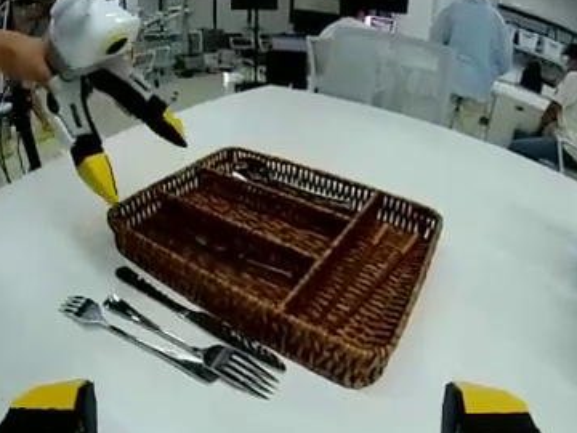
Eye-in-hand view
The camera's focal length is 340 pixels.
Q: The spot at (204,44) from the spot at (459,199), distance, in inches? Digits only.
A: 216.5
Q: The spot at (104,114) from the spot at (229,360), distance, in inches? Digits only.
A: 167.7
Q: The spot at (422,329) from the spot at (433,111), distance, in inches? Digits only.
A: 33.2
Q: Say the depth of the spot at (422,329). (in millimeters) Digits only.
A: 320
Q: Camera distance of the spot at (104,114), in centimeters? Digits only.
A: 363.0
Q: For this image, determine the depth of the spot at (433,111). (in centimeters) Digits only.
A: 96.1
